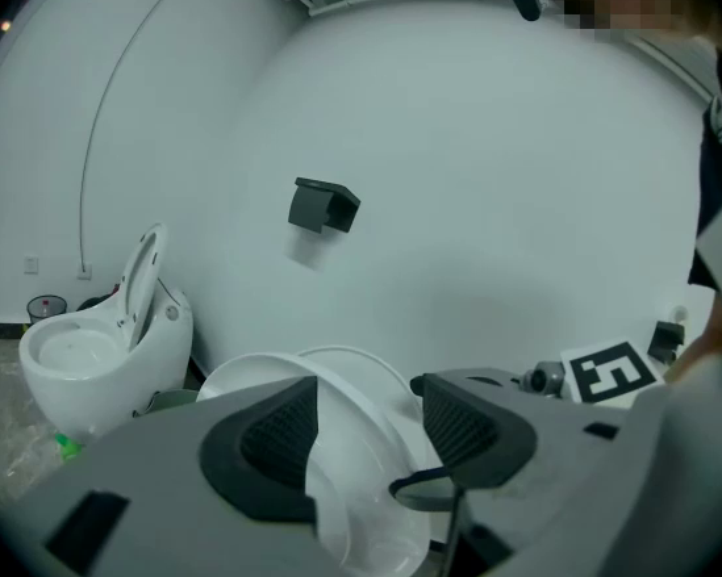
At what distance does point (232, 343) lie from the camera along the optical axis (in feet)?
2.56

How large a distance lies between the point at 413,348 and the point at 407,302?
4.81 inches

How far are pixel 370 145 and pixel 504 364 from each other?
0.74 metres

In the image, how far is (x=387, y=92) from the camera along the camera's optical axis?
51.4 centimetres

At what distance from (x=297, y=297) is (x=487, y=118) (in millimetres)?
814

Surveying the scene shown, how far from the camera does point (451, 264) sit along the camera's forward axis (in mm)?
461

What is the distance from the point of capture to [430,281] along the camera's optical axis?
0.48m

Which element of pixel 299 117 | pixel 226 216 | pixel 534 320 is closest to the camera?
pixel 534 320

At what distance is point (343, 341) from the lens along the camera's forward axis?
0.57 meters

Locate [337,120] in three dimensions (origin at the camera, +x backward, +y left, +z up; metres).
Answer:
(-0.587, 0.092, 0.618)

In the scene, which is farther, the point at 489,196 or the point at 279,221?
the point at 279,221

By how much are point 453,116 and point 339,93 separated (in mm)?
473

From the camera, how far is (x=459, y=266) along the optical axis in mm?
454

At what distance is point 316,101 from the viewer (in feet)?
2.06

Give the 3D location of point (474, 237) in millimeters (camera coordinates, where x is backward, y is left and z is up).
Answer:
(-438, -279, 125)

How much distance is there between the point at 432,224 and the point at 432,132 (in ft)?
0.97

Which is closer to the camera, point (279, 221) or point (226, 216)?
point (279, 221)

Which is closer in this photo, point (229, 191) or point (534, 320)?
point (534, 320)

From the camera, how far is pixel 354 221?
560mm

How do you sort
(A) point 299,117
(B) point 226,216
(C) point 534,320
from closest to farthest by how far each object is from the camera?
(C) point 534,320, (A) point 299,117, (B) point 226,216

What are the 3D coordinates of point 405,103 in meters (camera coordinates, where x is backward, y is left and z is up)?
(-0.491, -0.145, 0.612)

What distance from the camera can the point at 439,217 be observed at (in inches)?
18.49

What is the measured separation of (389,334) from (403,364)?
0.09m
